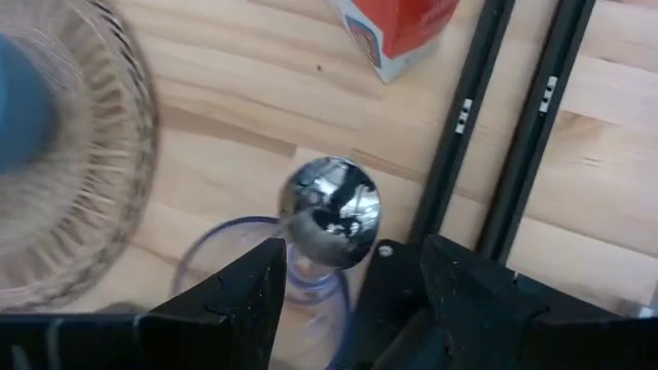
Along the camera's viewing axis, the spot at (325, 281) is 29.6 cm out.
Between the spot at (30, 247) and the spot at (554, 307), the greater distance from the camera belongs to the spot at (30, 247).
From where the picture was taken, the spot at (48, 141) is about 33.6 cm away.
The image puts the spot at (194, 170) at a depth of 31.8 cm.
The distance of the spot at (400, 298) from the spot at (606, 335) is about 21.7 cm.
The spot at (606, 335) lies at roughly 4.5 cm from the camera.
Seen from the camera, the spot at (400, 298) lies at a depth of 25.2 cm.
